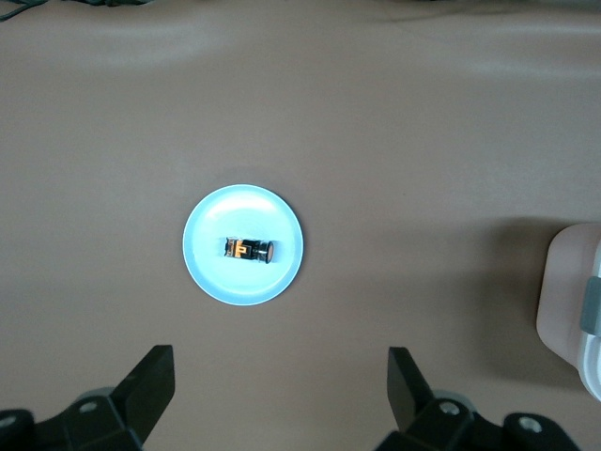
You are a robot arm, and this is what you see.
Find the distance between the light blue plate at (211, 272) and the camera.
[A] 105.1 centimeters [B] 57.7 centimeters
[B] 57.7 centimeters
Please tell me the depth of the orange switch at (249, 251) as seen from the camera.
[A] 79.9 centimeters [B] 36.2 centimeters [C] 53.8 centimeters
[C] 53.8 centimeters
Please tell me the depth of the white box at (567, 301) as seen from the camera.
[A] 84.8 centimeters [B] 47.2 centimeters
[B] 47.2 centimeters
I'd like the distance from the camera to the surface at (488, 244).
[A] 27.0 centimeters [B] 55.7 centimeters
[B] 55.7 centimeters
Calculate the distance from the white box at (567, 301) to the light blue plate at (211, 272).
[A] 50.3 centimeters [B] 109.5 centimeters
[A] 50.3 centimeters
From this vantage point, how far off is the surface at (84, 425)?
[A] 21.4 centimeters [B] 9.7 centimeters
[B] 9.7 centimeters
Please tell me the depth of the surface at (541, 213) as seen from the camera.
[A] 55.0 centimeters [B] 191.4 centimeters [C] 29.5 centimeters [D] 102.6 centimeters
[A] 55.0 centimeters
